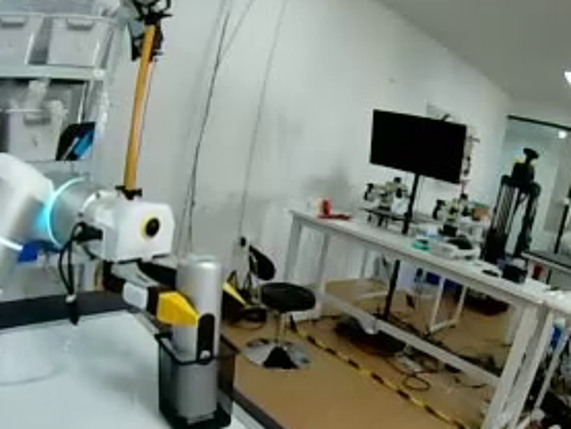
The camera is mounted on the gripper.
Q: The point at (569, 110) and the point at (454, 19): which one is nearer to the camera? Answer in JSON.
A: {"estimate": "point at (454, 19)"}
Q: From where this photo was taken, how far away is the point at (328, 289) (meters)? Answer in JSON.
A: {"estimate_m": 3.66}
Q: Check: the point at (526, 339) nearer than 0.9 meters to camera? Answer in JSON.
A: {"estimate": false}
Q: Depth to the point at (343, 314), please. Give it in meters. Answer in JSON.
A: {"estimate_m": 3.13}
